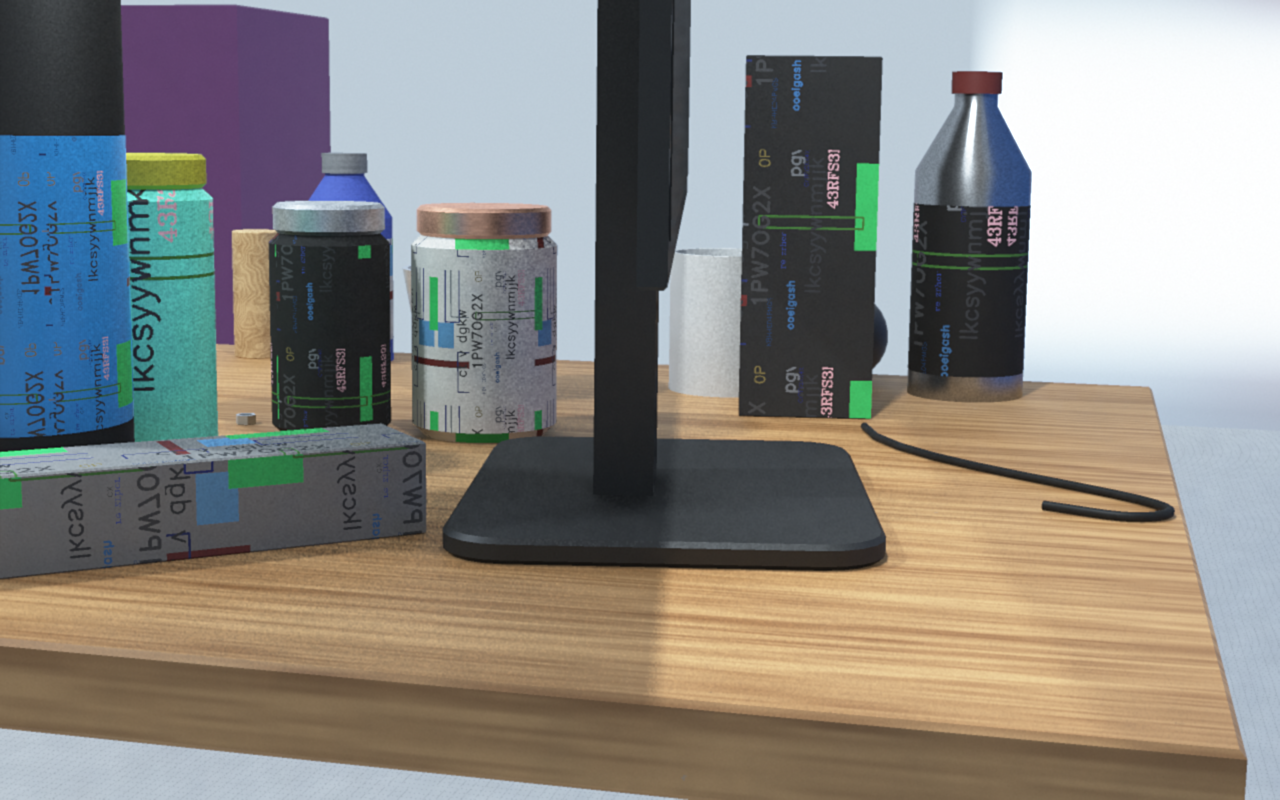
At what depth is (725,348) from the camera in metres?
1.067

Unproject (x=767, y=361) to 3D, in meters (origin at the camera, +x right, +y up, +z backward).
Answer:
(0.071, 0.021, -0.996)

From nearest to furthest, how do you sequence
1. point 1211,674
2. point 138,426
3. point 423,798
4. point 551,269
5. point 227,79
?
point 1211,674 → point 138,426 → point 551,269 → point 423,798 → point 227,79

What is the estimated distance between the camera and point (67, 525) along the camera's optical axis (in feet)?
2.104

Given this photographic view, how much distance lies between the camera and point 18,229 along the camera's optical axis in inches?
26.67

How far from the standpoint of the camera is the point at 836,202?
98.0 centimetres

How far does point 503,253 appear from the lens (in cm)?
89.2

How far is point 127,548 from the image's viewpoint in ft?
2.143

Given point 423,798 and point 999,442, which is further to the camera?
point 423,798

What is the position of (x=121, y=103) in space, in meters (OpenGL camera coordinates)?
(-0.207, 0.118, -0.714)

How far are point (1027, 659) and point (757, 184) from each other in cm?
47.5

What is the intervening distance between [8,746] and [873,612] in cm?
212.9

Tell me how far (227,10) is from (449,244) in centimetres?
310.6

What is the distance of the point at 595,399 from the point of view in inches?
28.94

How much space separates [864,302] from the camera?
3.240 feet

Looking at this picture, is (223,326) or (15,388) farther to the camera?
(223,326)

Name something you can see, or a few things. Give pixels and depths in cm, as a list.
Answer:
- cylinder (251, 293): 120.7 cm
- bottle (970, 253): 105.0 cm

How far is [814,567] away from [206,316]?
0.323 metres
